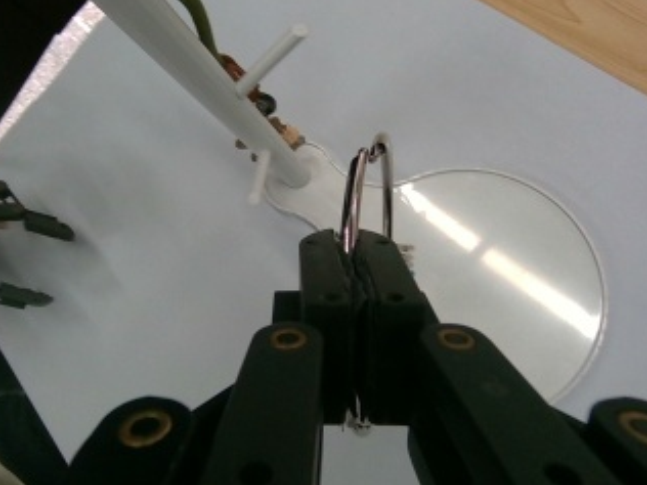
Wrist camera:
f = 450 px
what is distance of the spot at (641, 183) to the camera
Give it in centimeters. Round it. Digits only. 29
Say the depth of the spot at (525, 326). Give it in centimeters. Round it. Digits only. 28
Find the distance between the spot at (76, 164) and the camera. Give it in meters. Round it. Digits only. 0.42
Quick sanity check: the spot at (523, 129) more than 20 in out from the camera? No.
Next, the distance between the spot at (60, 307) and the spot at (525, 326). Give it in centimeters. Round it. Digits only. 39
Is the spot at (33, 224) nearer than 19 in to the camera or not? Yes.
